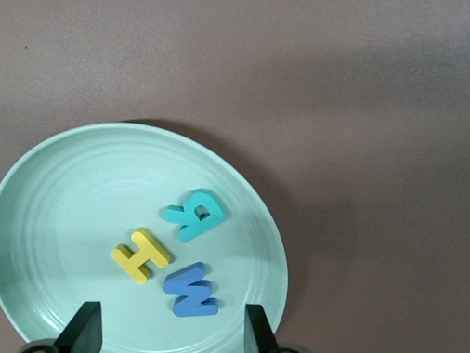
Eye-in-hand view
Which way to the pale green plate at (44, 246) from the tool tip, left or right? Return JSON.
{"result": "left"}
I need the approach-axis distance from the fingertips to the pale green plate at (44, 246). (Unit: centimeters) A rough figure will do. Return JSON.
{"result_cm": 9}
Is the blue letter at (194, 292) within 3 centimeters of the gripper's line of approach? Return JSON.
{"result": true}
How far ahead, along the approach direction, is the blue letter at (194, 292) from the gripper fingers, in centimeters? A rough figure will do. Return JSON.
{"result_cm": 8}
